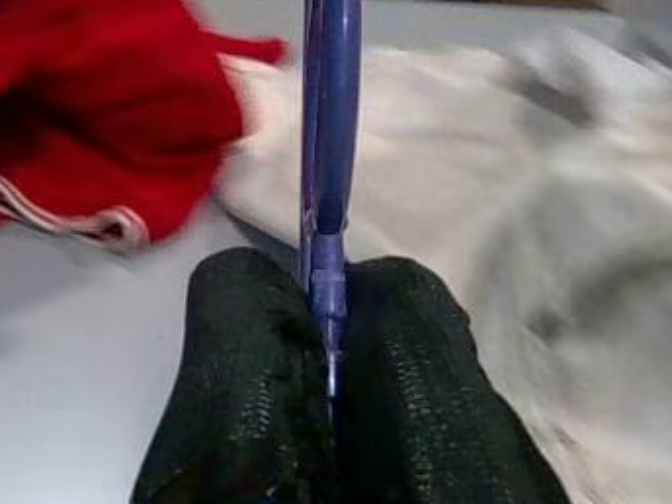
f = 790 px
The range from the camera to the surface at 428,213 is 35.4cm.
From the viewpoint of this photo, the surface at 188,422 is 6.4cm away.
distance from the surface at 428,213 to the surface at 188,422 is roughly 29.6cm
